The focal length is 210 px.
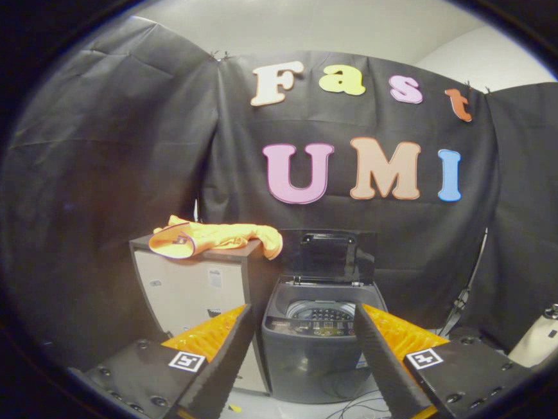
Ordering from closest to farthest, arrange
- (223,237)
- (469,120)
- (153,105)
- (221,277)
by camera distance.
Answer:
(221,277) → (223,237) → (153,105) → (469,120)

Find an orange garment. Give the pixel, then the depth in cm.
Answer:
[217, 237], 49.2 cm

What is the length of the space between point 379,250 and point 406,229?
17.1 cm

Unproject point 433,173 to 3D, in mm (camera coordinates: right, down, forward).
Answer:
(684, -203, 749)

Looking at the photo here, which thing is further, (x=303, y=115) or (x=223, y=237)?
(x=303, y=115)

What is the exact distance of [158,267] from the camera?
462 millimetres

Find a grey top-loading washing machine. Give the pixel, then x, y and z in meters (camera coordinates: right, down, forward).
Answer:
(316, 345), at (0.078, 0.374, 0.401)

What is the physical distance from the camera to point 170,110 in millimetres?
657

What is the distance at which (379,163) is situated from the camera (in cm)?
78.2

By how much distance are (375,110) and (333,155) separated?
32.8cm

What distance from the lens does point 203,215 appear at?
3.076ft

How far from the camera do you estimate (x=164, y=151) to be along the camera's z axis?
0.690 meters

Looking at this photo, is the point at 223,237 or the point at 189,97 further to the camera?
the point at 189,97

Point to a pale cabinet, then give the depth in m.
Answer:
(191, 286), 0.449 m

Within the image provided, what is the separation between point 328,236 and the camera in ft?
2.221

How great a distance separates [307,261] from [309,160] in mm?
470

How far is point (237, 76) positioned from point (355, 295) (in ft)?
4.115

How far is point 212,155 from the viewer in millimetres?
911

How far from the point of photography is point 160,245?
0.449m

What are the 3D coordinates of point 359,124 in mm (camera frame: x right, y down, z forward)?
(331, -426, 790)
